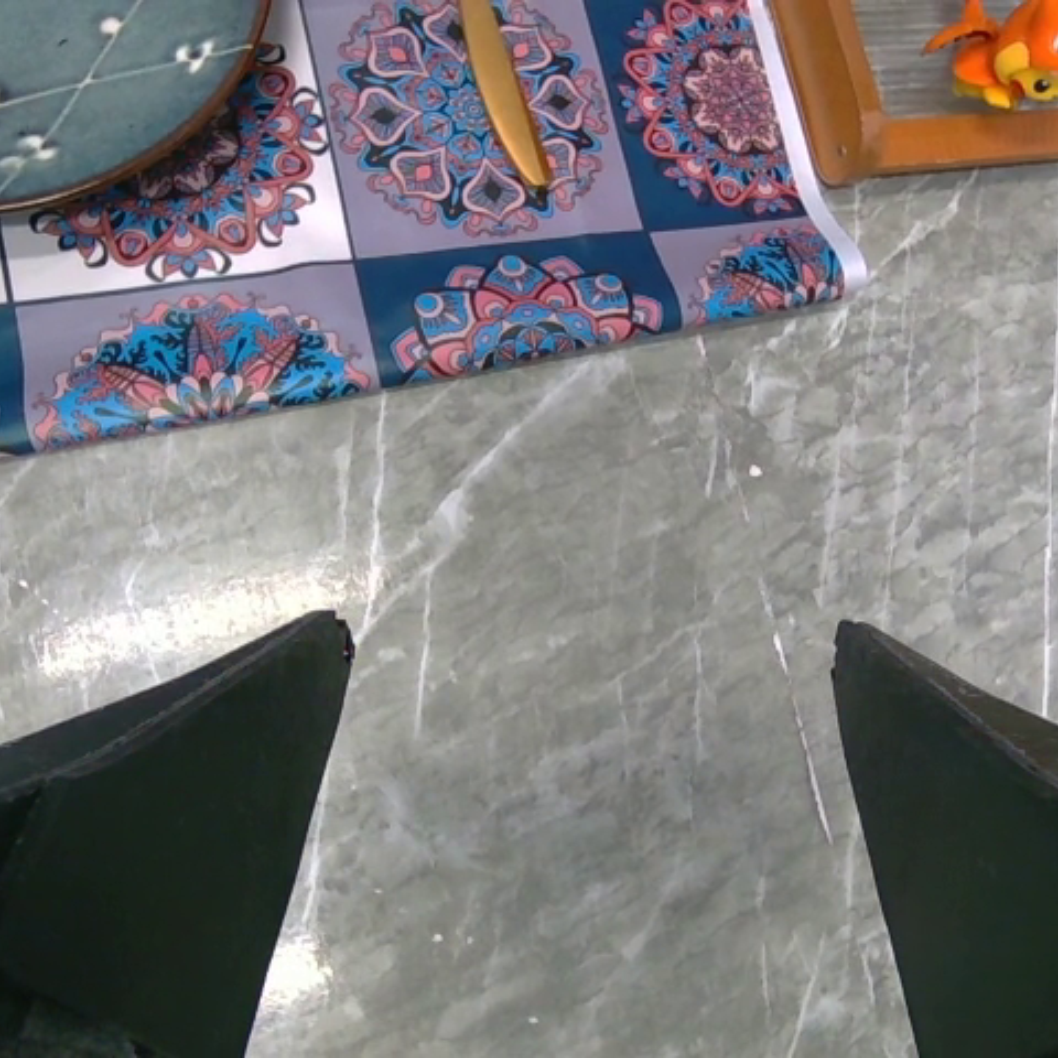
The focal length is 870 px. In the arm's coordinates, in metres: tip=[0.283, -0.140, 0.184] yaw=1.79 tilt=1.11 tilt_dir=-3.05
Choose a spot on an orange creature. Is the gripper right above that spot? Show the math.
Orange creature: at (1030, 56)
Where the gripper would land: (491, 678)
Offset right in the picture: about 0.189 m
Offset up in the picture: about 0.239 m
Picture right, in the arm's axes = (cos(yaw), sin(yaw)) = (cos(1.79), sin(1.79)) = (-0.217, 0.976)
Picture up, in the arm's axes = (-sin(yaw), cos(yaw)) = (-0.976, -0.217)
Move = offset right * picture right + offset up * picture up = 0.189 * (-0.217, 0.976) + 0.239 * (-0.976, -0.217) = (-0.274, 0.133) m
New position = tip + move = (0.283, -0.140) + (-0.274, 0.133) = (0.009, -0.007) m
Distance to move = sqrt((-0.274)^2 + 0.133^2) = 0.305 m
Lined up (within 0.02 m)? 0.305 >= 0.02, so no
